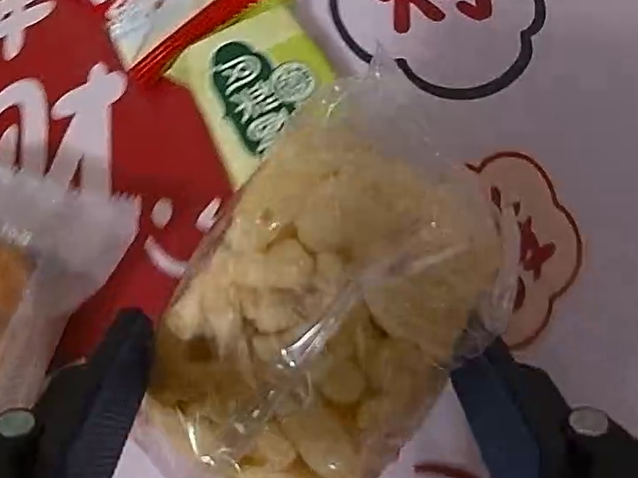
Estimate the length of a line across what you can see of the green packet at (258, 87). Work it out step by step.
Physical span: about 3.9 cm
Opposite edges: (205, 119), (321, 51)
Span in pixels = sqrt((321 - 205)^2 + (119 - 51)^2) = 134 px
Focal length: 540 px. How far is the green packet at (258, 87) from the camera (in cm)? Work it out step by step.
Distance from the camera = focal length * physical span / span in pixels = 540 * 3.9 / 134 = 15.7 cm
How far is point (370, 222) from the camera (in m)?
0.104
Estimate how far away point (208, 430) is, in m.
0.090
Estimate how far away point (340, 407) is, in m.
0.086
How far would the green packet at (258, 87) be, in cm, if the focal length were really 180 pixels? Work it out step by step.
Distance from the camera = focal length * physical span / span in pixels = 180 * 3.9 / 134 = 5.2 cm
